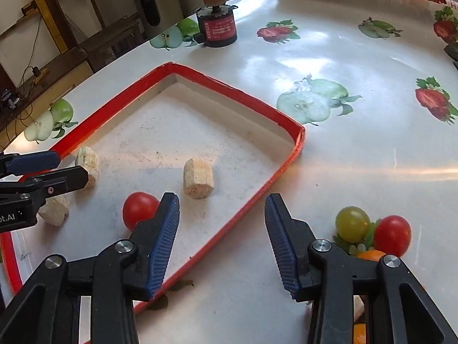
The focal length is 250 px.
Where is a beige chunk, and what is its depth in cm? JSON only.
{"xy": [197, 173], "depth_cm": 19.5}
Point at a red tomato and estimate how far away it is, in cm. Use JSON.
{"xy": [392, 235], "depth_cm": 13.0}
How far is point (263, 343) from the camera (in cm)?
12.2
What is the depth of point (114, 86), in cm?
34.3
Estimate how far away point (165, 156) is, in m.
0.243
